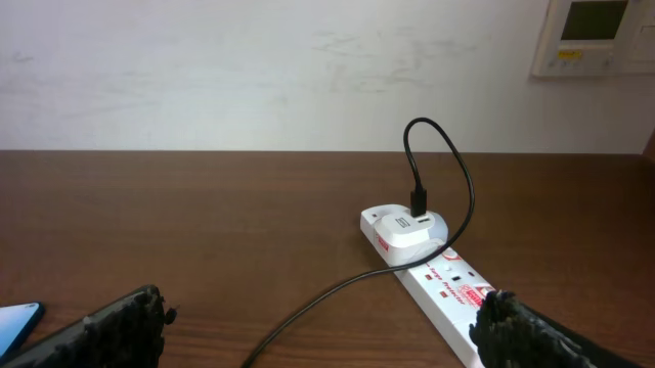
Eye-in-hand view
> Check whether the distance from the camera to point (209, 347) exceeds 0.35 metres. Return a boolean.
false
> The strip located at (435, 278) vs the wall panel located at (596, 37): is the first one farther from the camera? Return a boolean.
false
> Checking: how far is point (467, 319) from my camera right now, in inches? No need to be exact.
It's 11 inches away.
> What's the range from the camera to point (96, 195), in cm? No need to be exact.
Roughly 50 centimetres.
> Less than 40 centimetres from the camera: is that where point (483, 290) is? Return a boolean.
true
